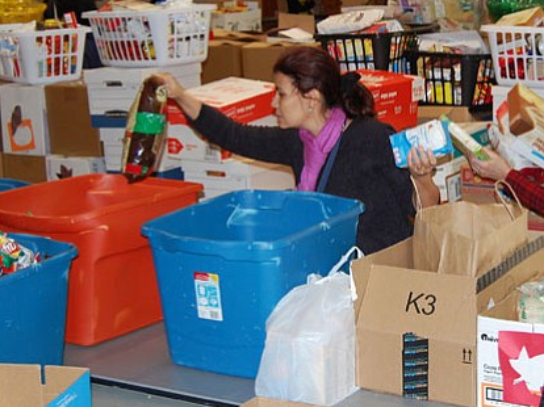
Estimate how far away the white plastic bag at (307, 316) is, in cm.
231.6
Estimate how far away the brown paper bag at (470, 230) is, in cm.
251.3
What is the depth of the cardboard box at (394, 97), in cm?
429.7
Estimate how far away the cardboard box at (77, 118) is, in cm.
478.5
